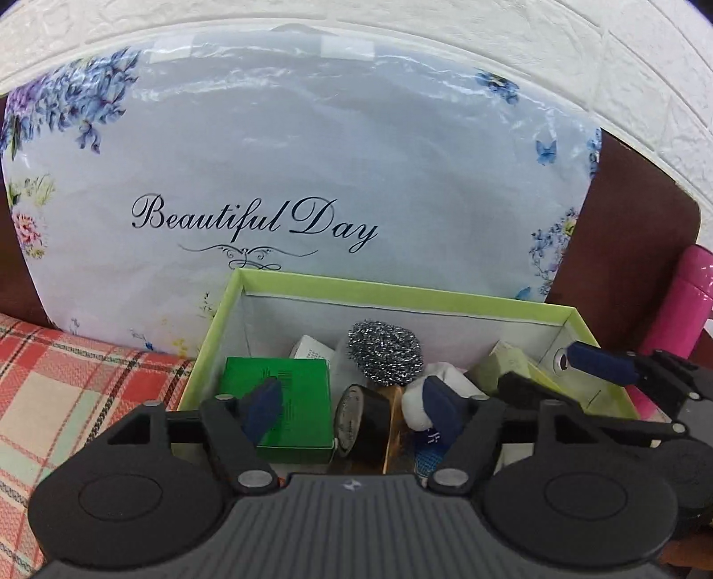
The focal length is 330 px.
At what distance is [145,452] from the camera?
6.0 cm

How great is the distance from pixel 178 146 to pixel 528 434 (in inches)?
8.96

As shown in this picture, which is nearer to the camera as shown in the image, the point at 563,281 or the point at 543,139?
the point at 543,139

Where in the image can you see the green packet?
[285,401]

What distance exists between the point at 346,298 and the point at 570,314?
19.5cm

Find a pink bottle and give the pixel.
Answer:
(678, 307)

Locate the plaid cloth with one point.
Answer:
(67, 383)

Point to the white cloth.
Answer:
(417, 403)

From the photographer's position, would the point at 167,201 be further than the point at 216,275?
No

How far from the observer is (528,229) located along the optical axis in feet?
0.689

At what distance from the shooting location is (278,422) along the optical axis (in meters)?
0.158

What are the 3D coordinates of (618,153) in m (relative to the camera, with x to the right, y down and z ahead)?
(0.204, -0.113, 0.172)

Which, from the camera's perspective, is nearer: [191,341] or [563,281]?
[563,281]

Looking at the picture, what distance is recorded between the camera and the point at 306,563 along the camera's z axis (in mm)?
38

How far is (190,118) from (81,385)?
23.5 centimetres

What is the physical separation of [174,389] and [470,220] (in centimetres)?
25.7

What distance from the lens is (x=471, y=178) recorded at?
0.190 meters

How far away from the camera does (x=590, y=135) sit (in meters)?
0.167

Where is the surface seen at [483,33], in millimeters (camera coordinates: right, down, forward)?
(86, -176, 151)

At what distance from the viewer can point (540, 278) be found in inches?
9.24

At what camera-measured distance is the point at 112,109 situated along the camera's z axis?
5.75 inches

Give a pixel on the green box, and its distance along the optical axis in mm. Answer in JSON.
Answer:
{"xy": [401, 296], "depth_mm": 231}

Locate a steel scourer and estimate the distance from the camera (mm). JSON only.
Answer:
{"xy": [386, 356], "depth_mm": 199}
